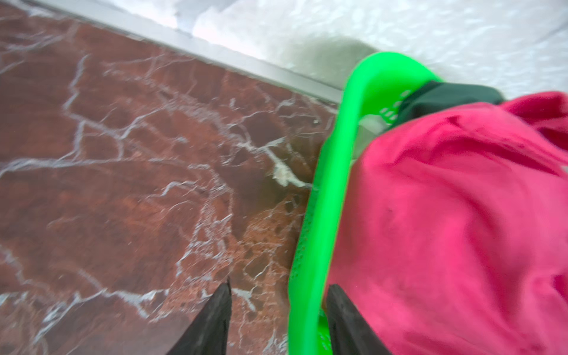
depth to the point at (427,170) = 14 centimeters.
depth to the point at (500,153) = 13 centimeters.
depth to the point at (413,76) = 18 centimeters.
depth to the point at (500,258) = 11 centimeters.
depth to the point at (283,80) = 26 centimeters.
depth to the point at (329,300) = 9 centimeters.
